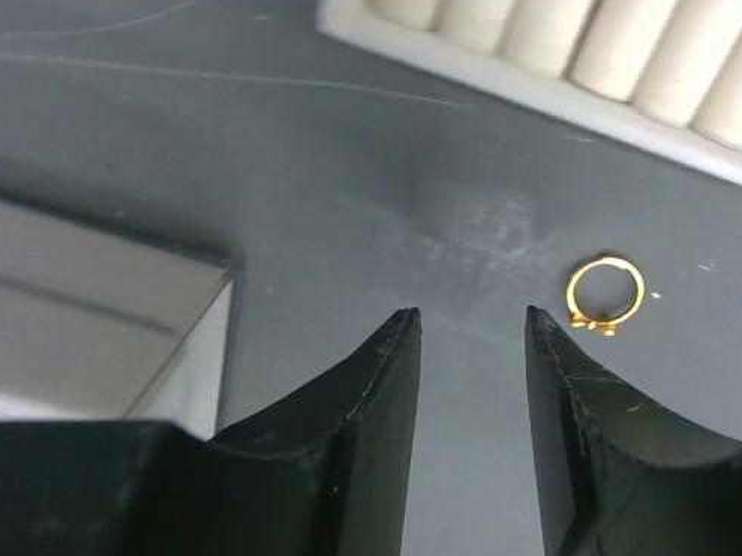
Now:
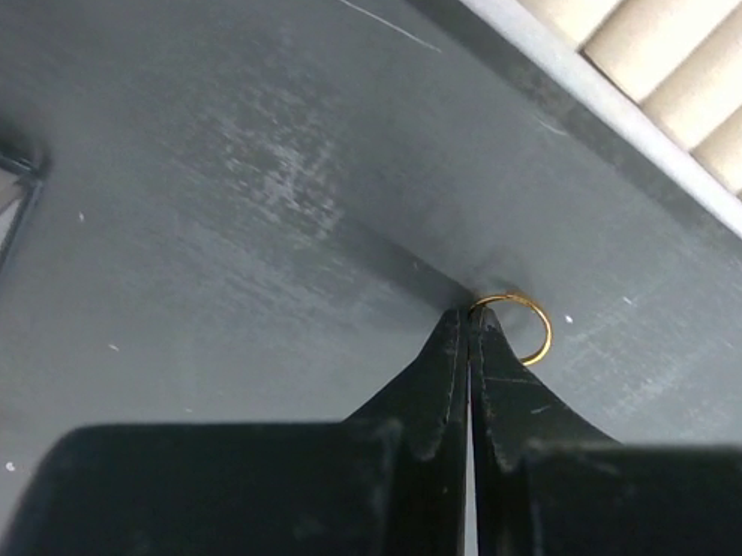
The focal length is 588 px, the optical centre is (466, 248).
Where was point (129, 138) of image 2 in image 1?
[286, 227]
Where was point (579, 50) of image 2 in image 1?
[563, 76]
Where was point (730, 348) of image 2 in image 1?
out of view
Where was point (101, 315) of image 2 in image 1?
[297, 359]
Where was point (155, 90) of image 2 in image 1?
[294, 190]
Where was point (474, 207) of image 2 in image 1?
[539, 217]
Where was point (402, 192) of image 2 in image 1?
[479, 219]
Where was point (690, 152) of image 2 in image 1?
[687, 126]
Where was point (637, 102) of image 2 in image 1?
[625, 100]
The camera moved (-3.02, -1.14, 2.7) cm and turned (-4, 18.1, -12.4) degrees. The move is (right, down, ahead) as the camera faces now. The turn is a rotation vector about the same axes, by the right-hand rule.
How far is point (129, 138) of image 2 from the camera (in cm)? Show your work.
In image 1: (286, 227)
Lens distortion: small
Corrected for the turn = (286, 227) rotated by (4, -18.1, 12.4) degrees = (67, 111)
Shift in x = 67 - 129 = -62 px
Pixels from centre = 67 - 466 = -399 px
Depth = (focal length * move right - pixels from centre * move ahead) / shift = (588 * (-3.02) - (-399) * 2.7) / (-62) = (-1775.76 - (-1077.3)) / (-62) = -698.46 / (-62) = 11.3 cm
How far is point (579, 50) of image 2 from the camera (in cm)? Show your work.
In image 1: (563, 76)
Lens distortion: small
Corrected for the turn = (563, 76) rotated by (4, -18.1, 12.4) degrees = (417, 38)
Shift in x = 417 - 579 = -162 px
Pixels from centre = 417 - 466 = -49 px
Depth = (focal length * move right - pixels from centre * move ahead) / shift = (588 * (-3.02) - (-49) * 2.7) / (-162) = (-1775.76 - (-132.3)) / (-162) = -1643.46 / (-162) = 10.1 cm
